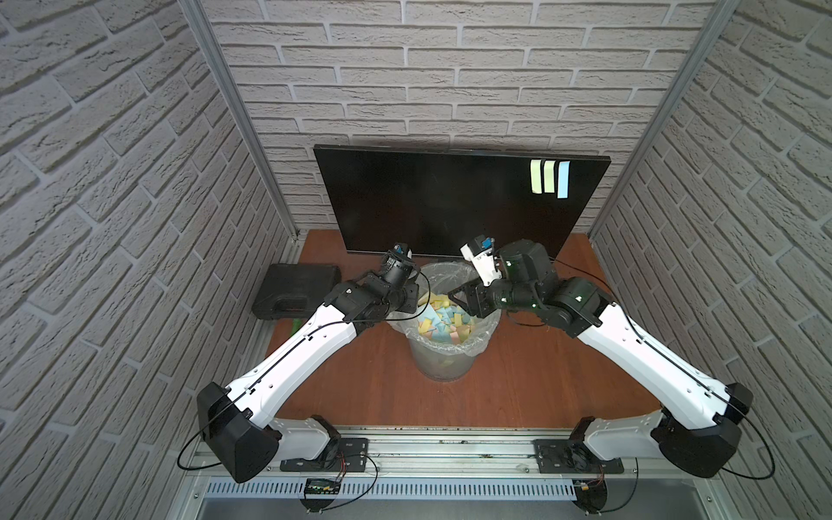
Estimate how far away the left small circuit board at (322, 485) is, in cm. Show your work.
Physical size ≈ 9.0 cm
Edges: (304, 485), (341, 485)
Size in the image = 341 - 304 = 37 px
Focal length ≈ 310 px
Distance = focal length * physical size / size in the image = 310 * 9.0 / 37 = 75.4 cm
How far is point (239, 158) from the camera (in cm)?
91.9
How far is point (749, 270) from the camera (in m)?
0.651
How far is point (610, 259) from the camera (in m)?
1.158
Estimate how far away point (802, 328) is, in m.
0.562
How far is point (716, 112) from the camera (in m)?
0.735
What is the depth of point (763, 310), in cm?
62.5
